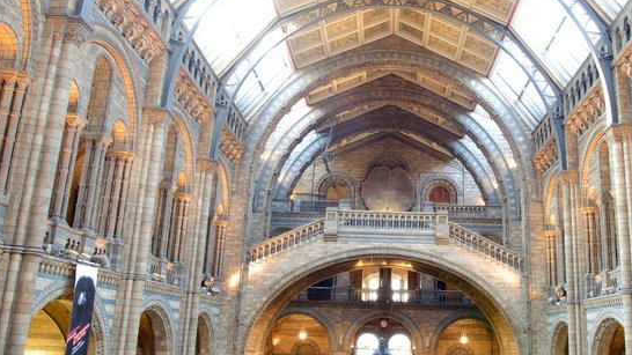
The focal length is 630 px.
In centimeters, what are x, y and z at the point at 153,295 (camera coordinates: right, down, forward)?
(-480, 356, 1994)

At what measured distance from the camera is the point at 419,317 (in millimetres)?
38769

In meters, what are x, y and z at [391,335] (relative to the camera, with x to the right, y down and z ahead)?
(4.94, 10.16, 40.27)

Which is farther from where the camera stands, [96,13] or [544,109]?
[544,109]

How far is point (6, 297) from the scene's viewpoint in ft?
41.0

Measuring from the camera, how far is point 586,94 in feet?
68.8

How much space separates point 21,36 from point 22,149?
7.41ft

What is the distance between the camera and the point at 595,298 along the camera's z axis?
20.3 meters

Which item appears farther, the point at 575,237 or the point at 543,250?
the point at 543,250

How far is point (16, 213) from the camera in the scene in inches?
512

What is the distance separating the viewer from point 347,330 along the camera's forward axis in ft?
129

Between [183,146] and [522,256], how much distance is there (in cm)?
1546

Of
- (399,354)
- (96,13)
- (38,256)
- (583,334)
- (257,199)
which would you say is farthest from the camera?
(399,354)

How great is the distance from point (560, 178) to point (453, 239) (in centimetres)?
587

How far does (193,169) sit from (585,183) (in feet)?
47.8

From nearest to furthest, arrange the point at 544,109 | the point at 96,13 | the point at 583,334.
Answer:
the point at 96,13 < the point at 583,334 < the point at 544,109

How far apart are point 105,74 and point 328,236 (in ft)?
44.6

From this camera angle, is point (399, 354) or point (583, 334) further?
point (399, 354)

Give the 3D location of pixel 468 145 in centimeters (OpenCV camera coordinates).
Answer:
(977, -207, 3938)

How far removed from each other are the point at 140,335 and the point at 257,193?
12.6 m

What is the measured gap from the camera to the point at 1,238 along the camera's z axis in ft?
41.7

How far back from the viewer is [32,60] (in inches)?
538

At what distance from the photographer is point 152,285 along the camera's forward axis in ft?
64.3
